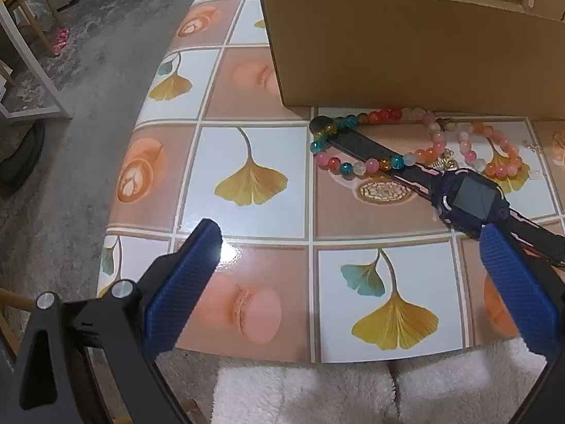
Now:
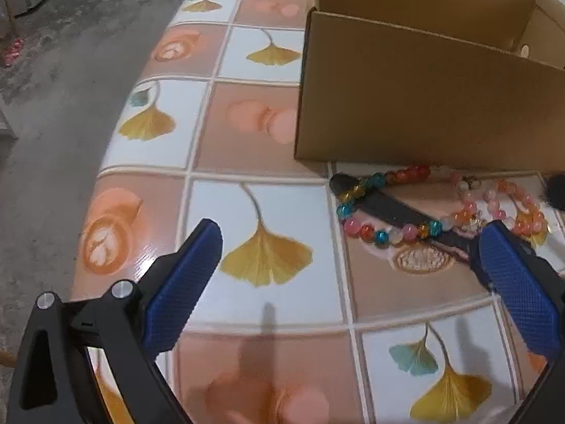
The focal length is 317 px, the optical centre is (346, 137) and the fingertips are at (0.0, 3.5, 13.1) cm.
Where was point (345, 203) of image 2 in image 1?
[317, 140]
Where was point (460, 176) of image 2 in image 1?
[434, 118]
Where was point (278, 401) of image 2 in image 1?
[243, 299]
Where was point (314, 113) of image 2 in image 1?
[286, 66]
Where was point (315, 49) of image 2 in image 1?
[274, 19]
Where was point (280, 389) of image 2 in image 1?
[245, 289]
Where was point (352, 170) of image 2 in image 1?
[331, 113]
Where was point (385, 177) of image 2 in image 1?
[358, 118]
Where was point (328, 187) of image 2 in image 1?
[308, 127]
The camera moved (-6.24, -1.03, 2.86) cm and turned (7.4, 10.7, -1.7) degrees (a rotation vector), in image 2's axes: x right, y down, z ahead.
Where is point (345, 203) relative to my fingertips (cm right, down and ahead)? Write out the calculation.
Match in image 1: (317, 140)
Lens distortion: small
With the camera's turn undone = (317, 140) rotated by (-7.4, -10.7, 1.7) degrees = (254, 180)
Parallax in x = 254 − 345 = -91 px
Pixels from centre = 254 − 346 = -92 px
Depth = (focal length × move right − pixels from centre × move ahead) ÷ parallax = (317 × (-6.24) − (-92) × 2.86) ÷ (-91) = (-1978.08 − (-263.12)) ÷ (-91) = -1714.96 ÷ (-91) = 18.8 cm
Right of the camera = (x − centre x) × depth ÷ focal length = (345 − 346) × 18.8 ÷ 317 = -0.1 cm
Down from the camera = (y − centre y) × depth ÷ focal length = (203 − 137) × 18.8 ÷ 317 = 3.9 cm
From the fingertips = (right, down, depth) − fingertips = (-0.1, 3.9, 18.8) − (0.0, 3.5, 13.1) = (-0.1, 0.4, 5.7) cm
Between the fingers? no
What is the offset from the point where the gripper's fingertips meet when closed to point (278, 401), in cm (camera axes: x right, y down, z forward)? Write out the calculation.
Match in image 1: (243, 299)
Lens distortion: noticeable, but triangulation still works here
With the camera's turn undone = (243, 299) rotated by (-7.4, -10.7, 1.7) degrees = (153, 368)
Parallax in x = 153 − 278 = -125 px
Pixels from centre = 153 − 346 = -193 px
Depth = (focal length × move right − pixels from centre × move ahead) ÷ parallax = (317 × (-6.24) − (-193) × 2.86) ÷ (-125) = (-1978.08 − (-551.98)) ÷ (-125) = -1426.1 ÷ (-125) = 11.4 cm
Right of the camera ≈ -3.4 cm
Down from the camera ≈ 13.0 cm
From the fingertips = (right, down, depth) − fingertips = (-3.4, 13.0, 11.4) − (0.0, 3.5, 13.1) = (-3.4, 9.5, -1.7) cm
Between the fingers? no
